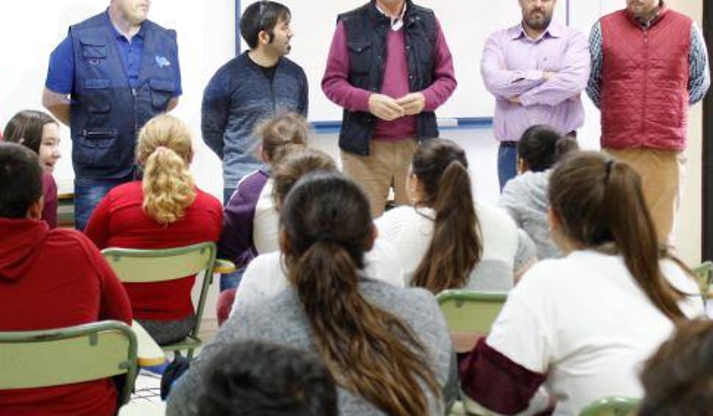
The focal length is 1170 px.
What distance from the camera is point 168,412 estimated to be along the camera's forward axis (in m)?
2.13

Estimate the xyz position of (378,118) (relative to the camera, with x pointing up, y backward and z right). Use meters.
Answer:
(0.40, -5.17, 0.10)

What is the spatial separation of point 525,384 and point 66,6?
147 inches

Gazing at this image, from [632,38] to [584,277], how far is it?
11.2 feet

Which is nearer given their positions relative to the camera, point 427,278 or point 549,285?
point 549,285

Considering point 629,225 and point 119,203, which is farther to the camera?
point 119,203

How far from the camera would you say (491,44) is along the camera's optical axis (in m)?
5.48

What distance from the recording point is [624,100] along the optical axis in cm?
541

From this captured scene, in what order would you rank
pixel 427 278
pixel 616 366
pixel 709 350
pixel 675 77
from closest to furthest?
pixel 709 350 → pixel 616 366 → pixel 427 278 → pixel 675 77

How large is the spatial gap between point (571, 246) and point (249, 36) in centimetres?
304

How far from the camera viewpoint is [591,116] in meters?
6.95

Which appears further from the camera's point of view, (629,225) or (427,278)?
(427,278)

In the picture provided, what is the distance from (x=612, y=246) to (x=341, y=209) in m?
0.55

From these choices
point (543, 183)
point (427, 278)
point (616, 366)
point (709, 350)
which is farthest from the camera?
point (543, 183)

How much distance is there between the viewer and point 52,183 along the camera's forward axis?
4.24 m

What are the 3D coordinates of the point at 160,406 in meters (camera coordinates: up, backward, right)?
(-0.40, -2.35, -0.39)

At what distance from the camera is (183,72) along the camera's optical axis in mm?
5576

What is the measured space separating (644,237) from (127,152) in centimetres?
325

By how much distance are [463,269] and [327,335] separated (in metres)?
1.15

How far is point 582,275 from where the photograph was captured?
2.18 m

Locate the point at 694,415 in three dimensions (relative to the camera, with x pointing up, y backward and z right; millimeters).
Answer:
(-176, -1000, 288)

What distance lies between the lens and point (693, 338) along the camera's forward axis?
1.07 m

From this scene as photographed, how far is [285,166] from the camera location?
3240mm
